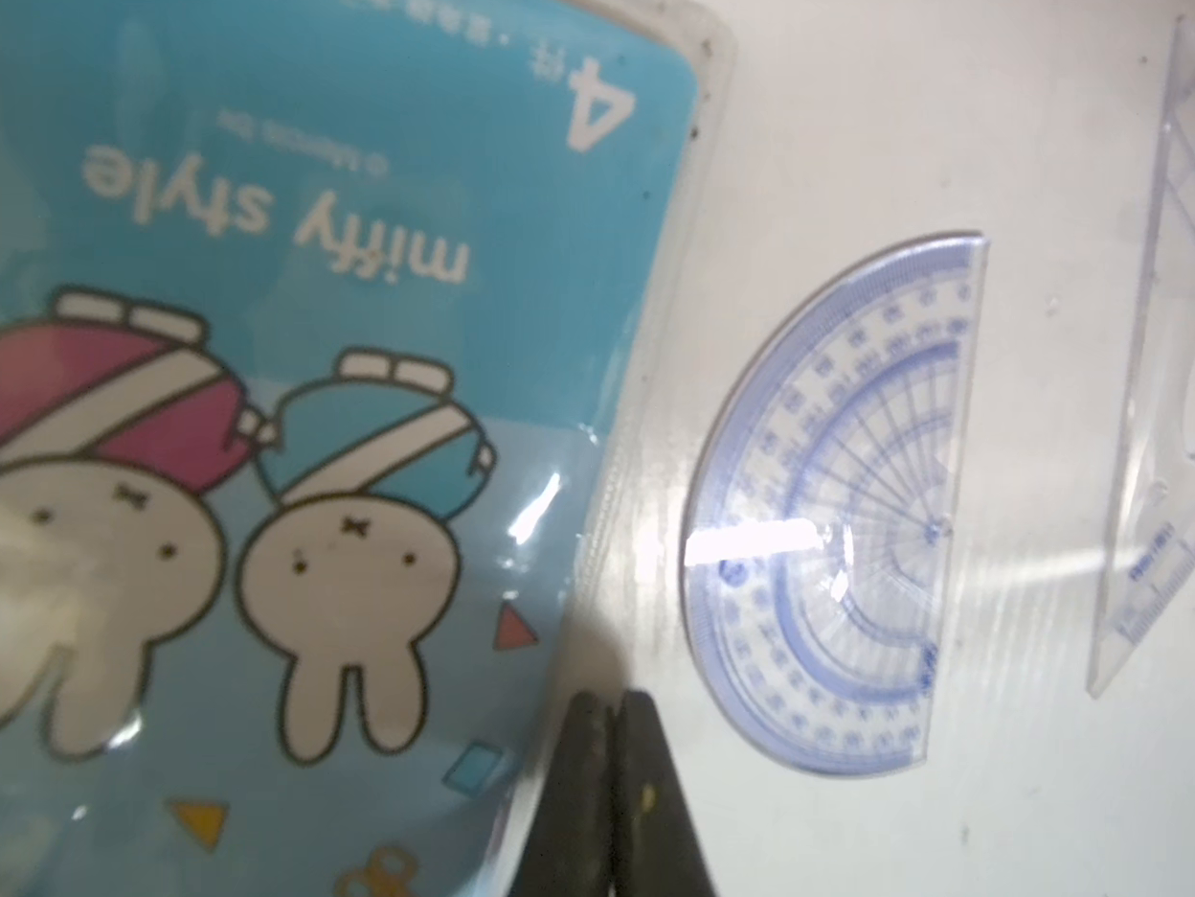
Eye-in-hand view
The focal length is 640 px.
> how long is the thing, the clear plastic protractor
Roughly 80 millimetres.
